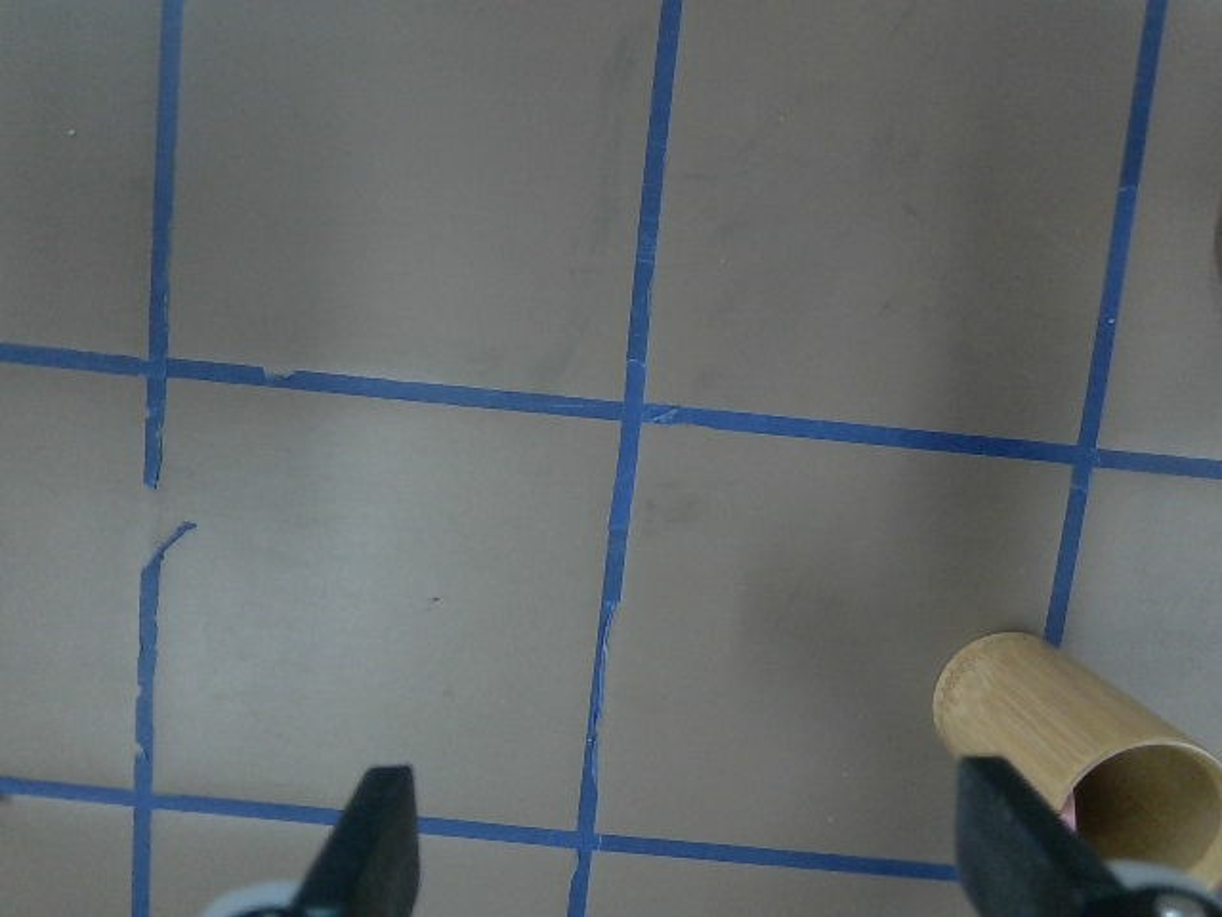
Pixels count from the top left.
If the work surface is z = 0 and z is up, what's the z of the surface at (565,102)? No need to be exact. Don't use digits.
zero centimetres
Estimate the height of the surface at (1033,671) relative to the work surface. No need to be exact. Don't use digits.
five centimetres
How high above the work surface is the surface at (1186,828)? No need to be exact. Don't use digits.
ten centimetres
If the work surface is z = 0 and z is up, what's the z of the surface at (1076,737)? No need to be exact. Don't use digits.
eleven centimetres
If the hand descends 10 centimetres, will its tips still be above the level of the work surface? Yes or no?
yes
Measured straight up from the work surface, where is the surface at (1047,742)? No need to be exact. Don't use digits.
ten centimetres
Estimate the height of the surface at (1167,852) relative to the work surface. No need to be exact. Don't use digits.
ten centimetres
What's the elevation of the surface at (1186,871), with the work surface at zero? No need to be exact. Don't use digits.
eleven centimetres
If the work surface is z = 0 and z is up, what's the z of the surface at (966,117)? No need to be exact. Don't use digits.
zero centimetres
